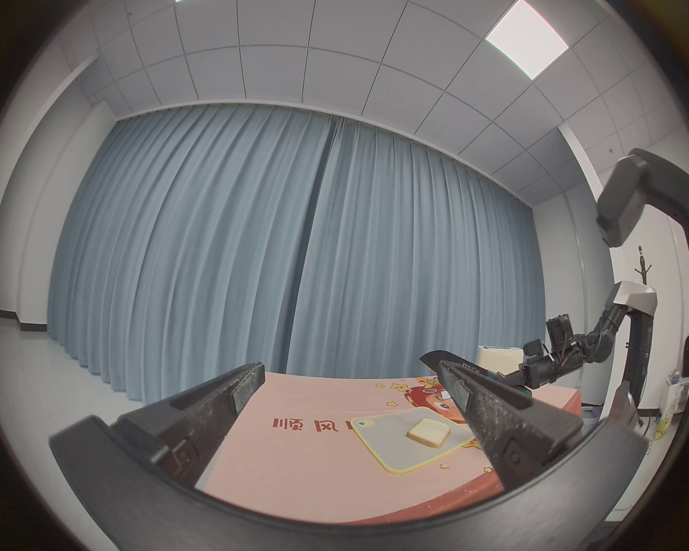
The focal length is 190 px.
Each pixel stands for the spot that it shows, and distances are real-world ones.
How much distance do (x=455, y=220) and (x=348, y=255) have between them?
1.147m

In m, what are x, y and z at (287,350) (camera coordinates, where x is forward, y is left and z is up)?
(1.088, 0.351, -0.471)

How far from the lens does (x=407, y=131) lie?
1619 millimetres

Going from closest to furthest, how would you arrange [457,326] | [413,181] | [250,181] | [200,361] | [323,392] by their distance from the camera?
[323,392], [200,361], [250,181], [457,326], [413,181]

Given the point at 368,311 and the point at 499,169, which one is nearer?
the point at 368,311

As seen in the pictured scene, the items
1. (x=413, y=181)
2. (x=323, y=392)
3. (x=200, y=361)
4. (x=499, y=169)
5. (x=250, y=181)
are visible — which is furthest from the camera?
(x=499, y=169)

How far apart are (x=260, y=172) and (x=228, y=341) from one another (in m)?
1.232

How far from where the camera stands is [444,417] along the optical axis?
39.3 centimetres

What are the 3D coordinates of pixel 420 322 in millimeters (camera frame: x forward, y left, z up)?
(1337, -579, -366)

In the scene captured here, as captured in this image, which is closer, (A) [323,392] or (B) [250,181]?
(A) [323,392]

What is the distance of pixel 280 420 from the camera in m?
0.338

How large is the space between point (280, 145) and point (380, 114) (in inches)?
40.82

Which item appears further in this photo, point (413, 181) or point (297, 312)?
point (413, 181)

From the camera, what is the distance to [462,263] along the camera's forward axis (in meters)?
1.521

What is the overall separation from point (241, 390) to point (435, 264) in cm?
157.4

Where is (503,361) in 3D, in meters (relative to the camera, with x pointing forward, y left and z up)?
(0.647, -0.733, -0.400)

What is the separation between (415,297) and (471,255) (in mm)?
796

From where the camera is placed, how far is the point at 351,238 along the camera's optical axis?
4.412 feet

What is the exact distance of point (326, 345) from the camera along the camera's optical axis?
113.6 cm

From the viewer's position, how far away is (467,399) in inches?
2.55

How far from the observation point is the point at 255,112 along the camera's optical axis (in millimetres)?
1373

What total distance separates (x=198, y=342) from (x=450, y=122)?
2.838 m

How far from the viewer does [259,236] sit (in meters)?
1.178
